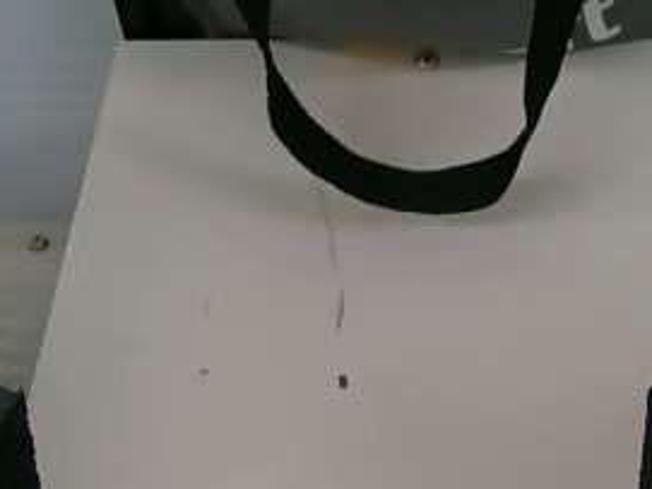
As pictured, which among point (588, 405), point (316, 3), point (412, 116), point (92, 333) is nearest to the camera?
point (588, 405)

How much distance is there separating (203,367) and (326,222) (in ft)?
0.308

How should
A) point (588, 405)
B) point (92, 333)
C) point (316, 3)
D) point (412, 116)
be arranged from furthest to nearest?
point (412, 116)
point (316, 3)
point (92, 333)
point (588, 405)

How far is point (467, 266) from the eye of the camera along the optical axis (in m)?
0.424

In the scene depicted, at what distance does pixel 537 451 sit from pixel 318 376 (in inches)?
3.74

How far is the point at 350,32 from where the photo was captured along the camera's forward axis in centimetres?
49.1

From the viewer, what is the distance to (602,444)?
0.362m

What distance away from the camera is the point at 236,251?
0.438 metres

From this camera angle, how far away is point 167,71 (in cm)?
52.2

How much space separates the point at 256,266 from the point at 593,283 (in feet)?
0.500

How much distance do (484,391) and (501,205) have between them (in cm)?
10.4

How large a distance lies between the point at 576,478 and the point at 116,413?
0.186 meters

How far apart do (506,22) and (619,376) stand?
6.90 inches

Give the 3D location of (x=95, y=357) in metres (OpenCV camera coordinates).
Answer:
(-0.097, 0.048, 0.403)

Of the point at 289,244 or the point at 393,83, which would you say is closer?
the point at 289,244

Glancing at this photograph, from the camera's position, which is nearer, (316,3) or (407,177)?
(407,177)

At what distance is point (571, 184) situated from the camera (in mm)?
455

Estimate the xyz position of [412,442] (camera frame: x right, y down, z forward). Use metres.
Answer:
(0.035, 0.079, 0.368)

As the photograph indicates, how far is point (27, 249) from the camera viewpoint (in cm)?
63.9

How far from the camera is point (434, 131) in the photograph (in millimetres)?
482

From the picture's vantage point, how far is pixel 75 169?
0.857 m

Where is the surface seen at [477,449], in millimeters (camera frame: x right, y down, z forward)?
(60, 81, 365)

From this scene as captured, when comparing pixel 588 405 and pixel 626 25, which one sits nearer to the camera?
pixel 588 405
